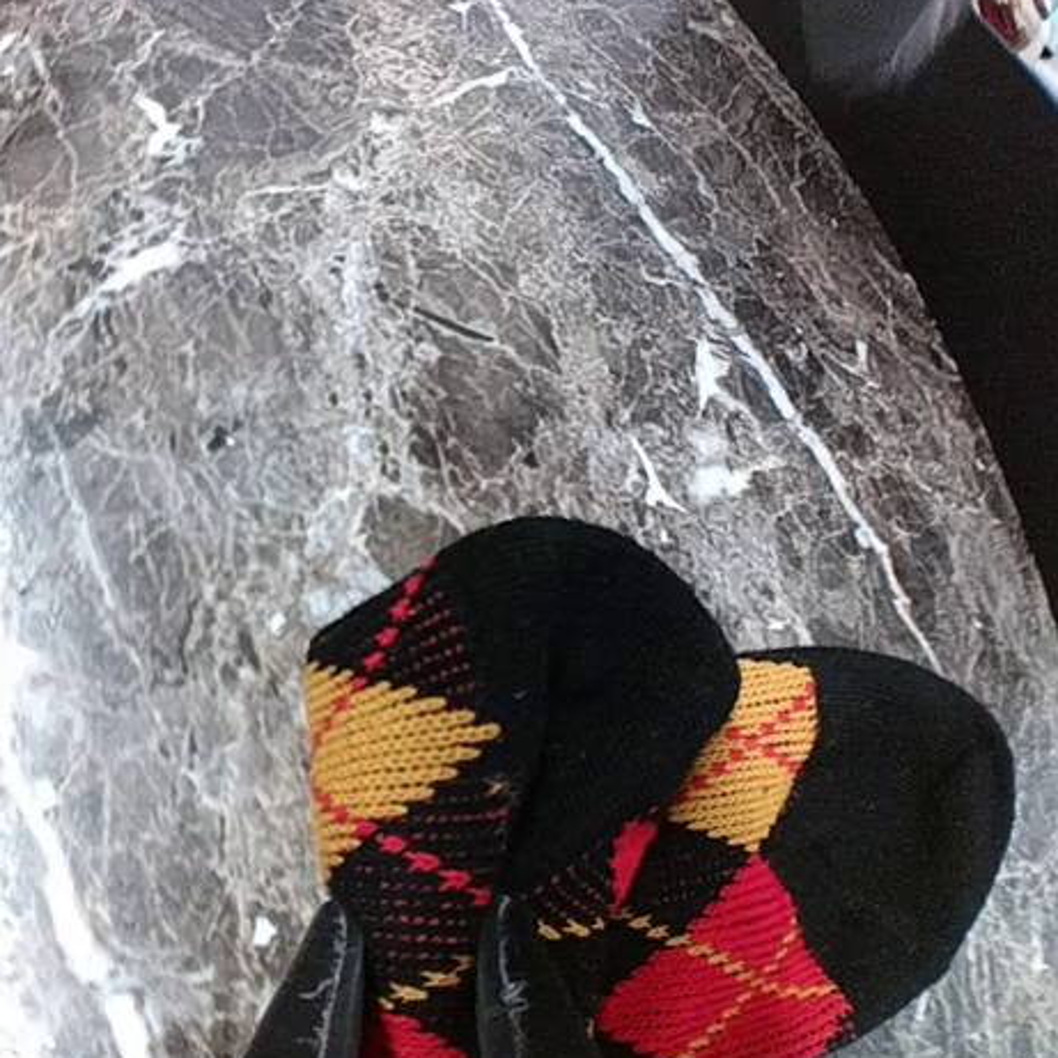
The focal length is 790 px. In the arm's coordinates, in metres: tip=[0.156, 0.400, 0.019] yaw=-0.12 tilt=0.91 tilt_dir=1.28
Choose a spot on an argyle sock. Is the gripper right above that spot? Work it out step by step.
Argyle sock: at (517, 708)
Spot straight below the gripper: (400, 931)
Offset right in the picture ≈ 0.007 m
Offset up in the picture ≈ 0.027 m
Picture right, in the arm's axes = (cos(yaw), sin(yaw)) = (cos(-0.12), sin(-0.12)) = (0.993, -0.120)
Picture up, in the arm's axes = (-sin(yaw), cos(yaw)) = (0.120, 0.993)
Move = offset right * picture right + offset up * picture up = 0.007 * (0.993, -0.120) + 0.027 * (0.120, 0.993) = (0.010, 0.026) m
New position = tip + move = (0.156, 0.400) + (0.010, 0.026) = (0.166, 0.426) m
Length of the move = sqrt(0.010^2 + 0.026^2) = 0.028 m
Lined up (within 0.02 m)? 0.028 >= 0.02, so no
